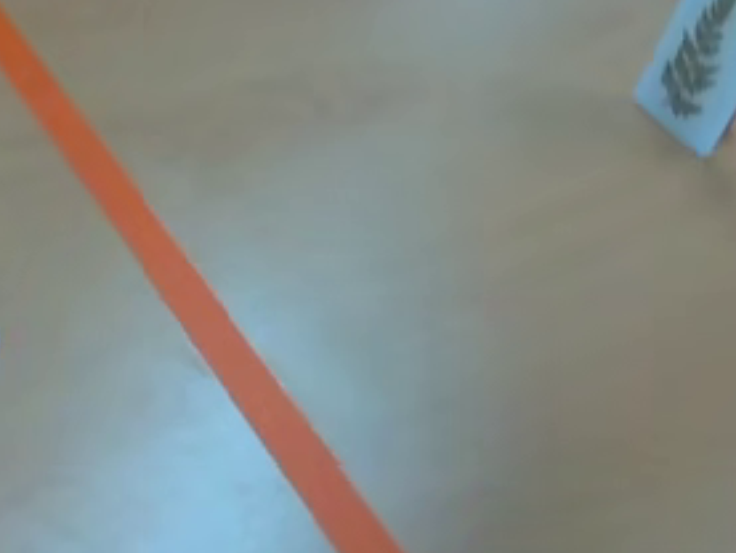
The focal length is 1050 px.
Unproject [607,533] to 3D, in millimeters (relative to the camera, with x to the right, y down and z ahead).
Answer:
(85, 92, 379)

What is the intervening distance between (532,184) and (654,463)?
154mm

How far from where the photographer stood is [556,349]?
434 millimetres

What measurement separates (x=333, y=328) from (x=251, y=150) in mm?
107

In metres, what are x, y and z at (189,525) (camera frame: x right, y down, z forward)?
(-0.060, 0.083, 0.348)

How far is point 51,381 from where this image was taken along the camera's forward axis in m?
0.375

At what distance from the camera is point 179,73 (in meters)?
0.506

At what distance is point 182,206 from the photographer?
1.464ft

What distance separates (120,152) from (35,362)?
0.392 ft

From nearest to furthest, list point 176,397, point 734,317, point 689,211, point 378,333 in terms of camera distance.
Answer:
point 176,397, point 378,333, point 734,317, point 689,211

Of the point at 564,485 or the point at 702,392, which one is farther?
the point at 702,392

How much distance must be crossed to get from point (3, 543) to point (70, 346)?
3.23 inches

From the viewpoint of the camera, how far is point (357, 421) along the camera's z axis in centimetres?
39.0

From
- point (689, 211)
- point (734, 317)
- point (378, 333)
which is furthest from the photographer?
point (689, 211)

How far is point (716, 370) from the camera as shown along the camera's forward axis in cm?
44.3

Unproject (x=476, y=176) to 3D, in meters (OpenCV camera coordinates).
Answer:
(0.051, -0.047, 0.498)

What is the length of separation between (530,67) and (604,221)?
0.116 metres

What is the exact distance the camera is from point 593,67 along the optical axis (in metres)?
0.578

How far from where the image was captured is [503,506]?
37.8 centimetres

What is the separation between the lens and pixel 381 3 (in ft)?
1.899

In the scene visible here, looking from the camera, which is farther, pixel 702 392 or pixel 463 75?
pixel 463 75
